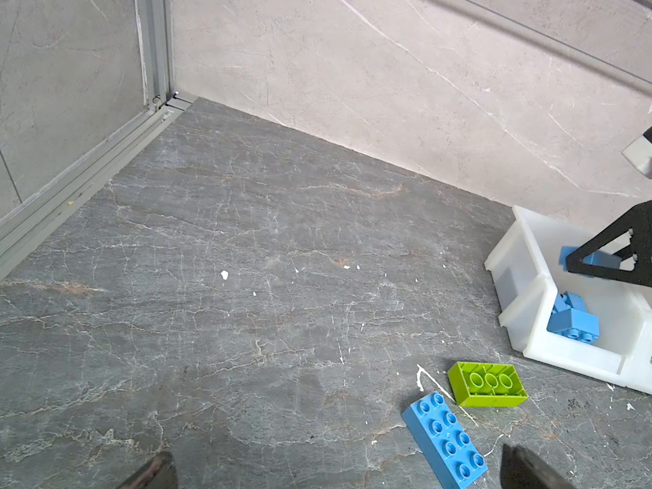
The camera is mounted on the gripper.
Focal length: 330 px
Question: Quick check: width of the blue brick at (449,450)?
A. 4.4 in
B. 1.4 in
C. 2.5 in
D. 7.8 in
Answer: B.

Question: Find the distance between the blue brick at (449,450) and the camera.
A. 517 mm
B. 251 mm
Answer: B.

